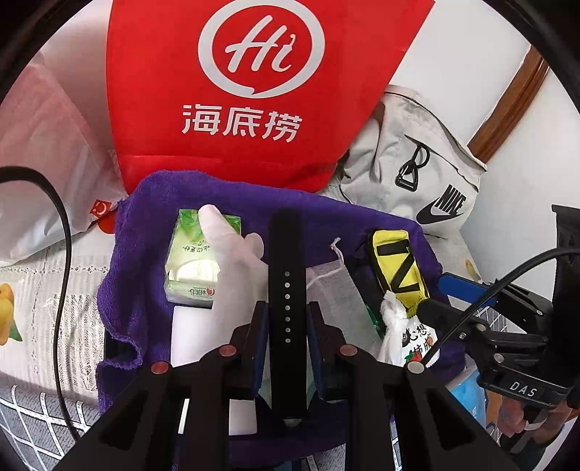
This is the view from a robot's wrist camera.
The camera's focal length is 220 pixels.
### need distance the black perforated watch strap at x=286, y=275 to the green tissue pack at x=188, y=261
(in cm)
Measured point to point, the black perforated watch strap at x=286, y=275 and the green tissue pack at x=188, y=261 are 7.1 cm apart.

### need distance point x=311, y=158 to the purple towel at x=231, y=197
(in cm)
Measured point to point, point x=311, y=158 and the purple towel at x=231, y=197 are 8.5 cm apart.

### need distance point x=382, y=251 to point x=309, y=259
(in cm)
Measured point to point, point x=382, y=251 and point x=309, y=259 are 8.4 cm apart.

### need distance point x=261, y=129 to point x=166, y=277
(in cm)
Measured point to point, point x=261, y=129 and point x=166, y=277 are 13.4 cm apart.

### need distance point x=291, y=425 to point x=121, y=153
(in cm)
Measured point to point, point x=291, y=425 and point x=121, y=153 are 25.4 cm apart.

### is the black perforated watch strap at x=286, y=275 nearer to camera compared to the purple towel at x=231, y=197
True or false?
true

